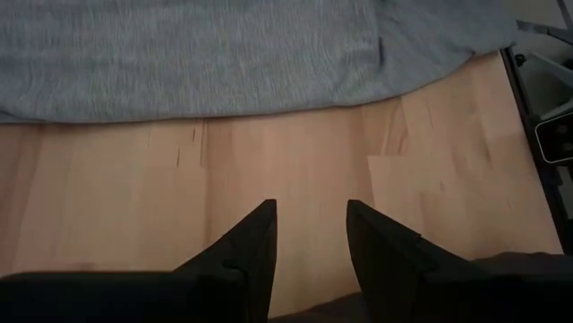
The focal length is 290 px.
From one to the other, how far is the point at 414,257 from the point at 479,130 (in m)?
0.296

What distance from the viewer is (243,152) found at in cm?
23.2

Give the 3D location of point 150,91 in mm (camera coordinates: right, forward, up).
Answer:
(-108, 225, 56)

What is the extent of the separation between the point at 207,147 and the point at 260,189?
5.2 cm

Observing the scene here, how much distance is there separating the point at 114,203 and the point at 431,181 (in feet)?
0.855

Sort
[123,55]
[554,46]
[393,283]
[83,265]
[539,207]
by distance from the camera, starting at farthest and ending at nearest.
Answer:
[554,46] > [539,207] > [123,55] > [83,265] > [393,283]

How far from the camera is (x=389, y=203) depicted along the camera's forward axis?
249 mm

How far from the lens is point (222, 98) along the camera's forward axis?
0.238 meters

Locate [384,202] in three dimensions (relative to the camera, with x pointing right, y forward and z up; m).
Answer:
(0.082, 0.248, -0.033)

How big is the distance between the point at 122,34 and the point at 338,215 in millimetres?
229

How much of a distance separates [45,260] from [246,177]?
0.453 ft

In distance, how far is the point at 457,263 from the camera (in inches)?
2.43

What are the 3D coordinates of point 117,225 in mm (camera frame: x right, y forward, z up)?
(-116, 195, -42)

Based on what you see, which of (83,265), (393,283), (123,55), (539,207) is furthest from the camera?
(539,207)

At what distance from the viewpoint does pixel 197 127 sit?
0.749ft

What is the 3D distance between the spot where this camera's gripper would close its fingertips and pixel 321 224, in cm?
12.4

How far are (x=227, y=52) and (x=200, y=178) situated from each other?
0.113 m

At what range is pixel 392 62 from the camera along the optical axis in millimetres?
293

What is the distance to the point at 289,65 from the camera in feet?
0.862

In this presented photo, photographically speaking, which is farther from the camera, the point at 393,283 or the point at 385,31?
the point at 385,31

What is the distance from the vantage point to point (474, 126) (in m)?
0.299

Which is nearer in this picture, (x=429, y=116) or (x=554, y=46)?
(x=429, y=116)

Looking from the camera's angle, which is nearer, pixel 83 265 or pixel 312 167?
pixel 83 265

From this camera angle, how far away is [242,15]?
26.6cm

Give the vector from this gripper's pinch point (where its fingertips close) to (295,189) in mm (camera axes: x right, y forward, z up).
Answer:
(-4, 123, -1)

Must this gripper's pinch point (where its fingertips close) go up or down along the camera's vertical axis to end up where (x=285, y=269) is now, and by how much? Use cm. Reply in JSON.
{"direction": "down", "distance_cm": 5.8}

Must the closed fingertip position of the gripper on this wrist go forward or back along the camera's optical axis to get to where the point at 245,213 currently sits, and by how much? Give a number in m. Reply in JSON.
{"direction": "forward", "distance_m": 0.108}
